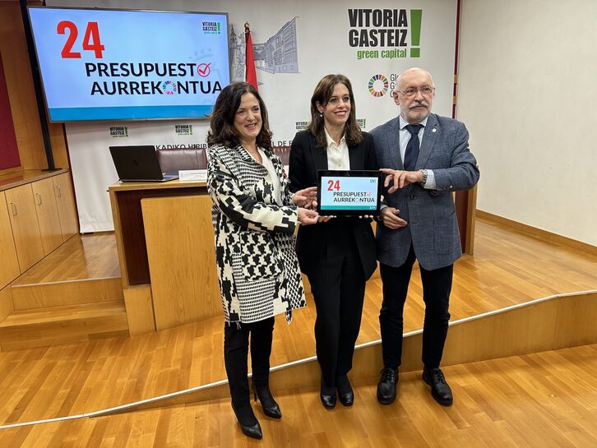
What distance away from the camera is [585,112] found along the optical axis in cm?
322

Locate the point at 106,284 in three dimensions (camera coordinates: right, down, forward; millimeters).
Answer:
(-1322, 419, 2822)

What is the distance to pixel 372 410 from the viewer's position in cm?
187

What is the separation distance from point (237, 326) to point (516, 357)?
65.9 inches

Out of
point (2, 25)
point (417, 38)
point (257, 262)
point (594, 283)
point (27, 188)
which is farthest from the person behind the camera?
point (417, 38)

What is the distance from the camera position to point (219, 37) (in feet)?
13.6

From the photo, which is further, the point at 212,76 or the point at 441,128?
the point at 212,76

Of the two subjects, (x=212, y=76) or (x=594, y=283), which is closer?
(x=594, y=283)

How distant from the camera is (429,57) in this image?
4.78 meters

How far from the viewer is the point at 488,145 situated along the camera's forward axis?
4391 mm

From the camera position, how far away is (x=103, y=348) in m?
2.51

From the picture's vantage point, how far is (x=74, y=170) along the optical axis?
424 centimetres

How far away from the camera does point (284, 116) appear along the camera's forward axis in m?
4.64

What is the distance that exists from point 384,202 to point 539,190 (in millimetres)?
2743

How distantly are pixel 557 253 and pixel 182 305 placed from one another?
289cm

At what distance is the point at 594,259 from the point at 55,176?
4.65 m

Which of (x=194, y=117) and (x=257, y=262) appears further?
(x=194, y=117)

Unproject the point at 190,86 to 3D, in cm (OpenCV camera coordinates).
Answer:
(-110, -140, 418)

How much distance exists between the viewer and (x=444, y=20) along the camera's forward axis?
4.70 meters

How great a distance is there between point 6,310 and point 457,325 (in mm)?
2789

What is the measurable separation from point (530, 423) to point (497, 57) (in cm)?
362

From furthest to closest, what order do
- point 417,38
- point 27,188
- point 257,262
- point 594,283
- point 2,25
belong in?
point 417,38
point 2,25
point 27,188
point 594,283
point 257,262

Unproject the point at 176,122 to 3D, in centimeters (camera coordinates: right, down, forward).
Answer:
(-130, -108, 436)
